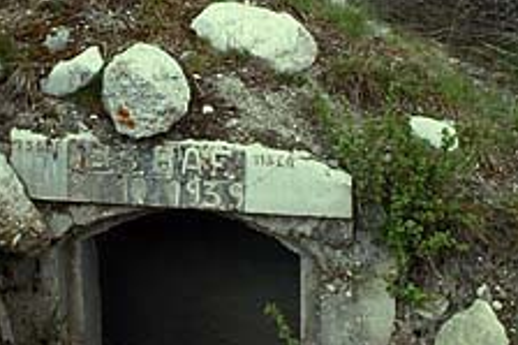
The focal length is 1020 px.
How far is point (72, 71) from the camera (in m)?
5.348
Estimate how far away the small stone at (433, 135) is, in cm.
528.1
